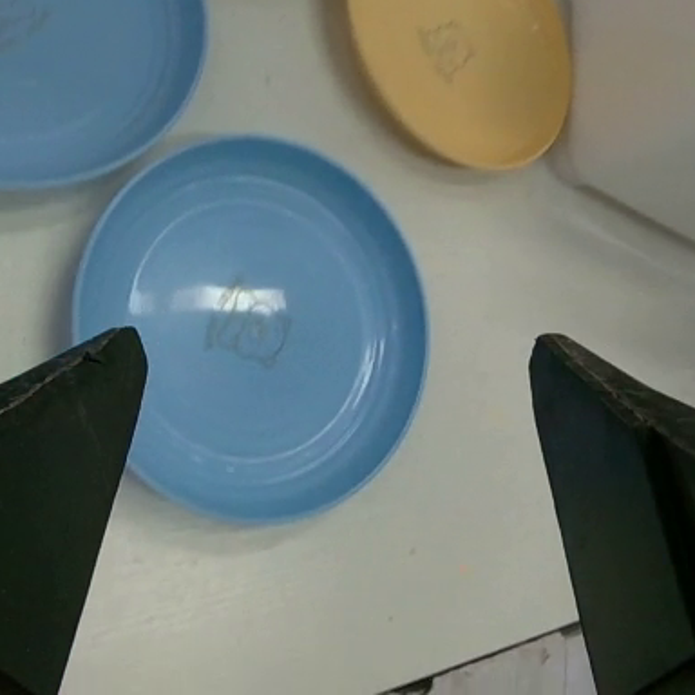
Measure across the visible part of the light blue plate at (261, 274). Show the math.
Physical size: about 19.8 cm
Opposite edges: (181, 150), (330, 504)
Size in the image = sqrt((330 - 181)^2 + (504 - 150)^2) = 384 px
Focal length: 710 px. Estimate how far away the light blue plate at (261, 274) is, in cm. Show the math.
Distance from the camera = focal length * physical size / size in the image = 710 * 19.8 / 384 = 36.6 cm
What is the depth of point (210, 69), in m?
0.398
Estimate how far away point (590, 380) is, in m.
0.112
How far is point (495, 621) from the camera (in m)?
0.437
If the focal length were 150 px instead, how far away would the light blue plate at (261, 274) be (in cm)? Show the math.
Distance from the camera = focal length * physical size / size in the image = 150 * 19.8 / 384 = 7.7 cm
